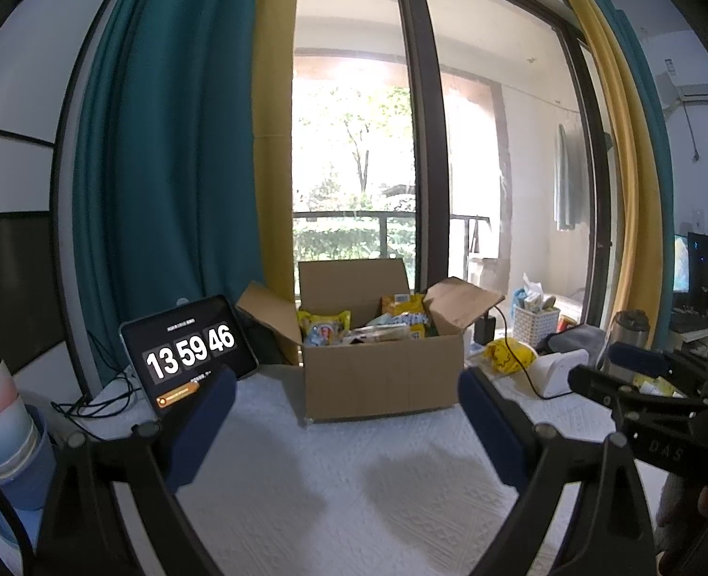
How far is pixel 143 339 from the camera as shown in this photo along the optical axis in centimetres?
39.7

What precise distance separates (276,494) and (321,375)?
181mm

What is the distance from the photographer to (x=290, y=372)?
0.583 meters

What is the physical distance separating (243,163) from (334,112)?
1.176 feet

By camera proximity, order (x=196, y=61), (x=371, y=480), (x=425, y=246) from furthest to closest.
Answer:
1. (x=425, y=246)
2. (x=196, y=61)
3. (x=371, y=480)

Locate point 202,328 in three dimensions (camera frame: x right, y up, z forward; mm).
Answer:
(-288, -77, 496)

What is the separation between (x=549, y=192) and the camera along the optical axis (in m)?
1.352

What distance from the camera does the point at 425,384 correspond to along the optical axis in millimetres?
425

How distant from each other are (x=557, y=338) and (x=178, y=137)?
905 millimetres

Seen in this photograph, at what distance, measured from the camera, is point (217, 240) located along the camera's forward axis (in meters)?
0.513

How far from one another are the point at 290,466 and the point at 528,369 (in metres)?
0.457

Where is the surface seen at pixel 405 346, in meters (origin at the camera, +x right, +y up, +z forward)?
(0.078, -0.089, 0.430)

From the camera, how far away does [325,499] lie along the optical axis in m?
0.273

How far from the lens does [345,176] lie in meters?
0.768

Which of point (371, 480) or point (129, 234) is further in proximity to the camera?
point (129, 234)

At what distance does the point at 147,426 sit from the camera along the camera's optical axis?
66mm

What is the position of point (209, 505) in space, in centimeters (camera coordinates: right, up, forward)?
(-16.4, -25.2, 23.4)

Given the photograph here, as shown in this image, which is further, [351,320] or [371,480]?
[351,320]

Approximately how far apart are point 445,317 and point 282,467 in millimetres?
389

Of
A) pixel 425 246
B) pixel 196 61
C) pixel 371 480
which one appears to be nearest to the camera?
pixel 371 480

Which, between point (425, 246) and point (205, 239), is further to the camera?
point (425, 246)

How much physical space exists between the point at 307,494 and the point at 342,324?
1.250 feet

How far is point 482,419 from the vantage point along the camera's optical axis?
8.8cm
